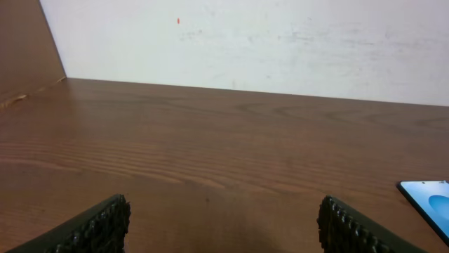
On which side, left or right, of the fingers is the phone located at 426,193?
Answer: right
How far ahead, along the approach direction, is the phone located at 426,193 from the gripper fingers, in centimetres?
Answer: approx. 16.8 centimetres
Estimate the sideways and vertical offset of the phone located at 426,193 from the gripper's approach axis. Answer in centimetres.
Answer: right 27.5 centimetres, then down 14.6 centimetres
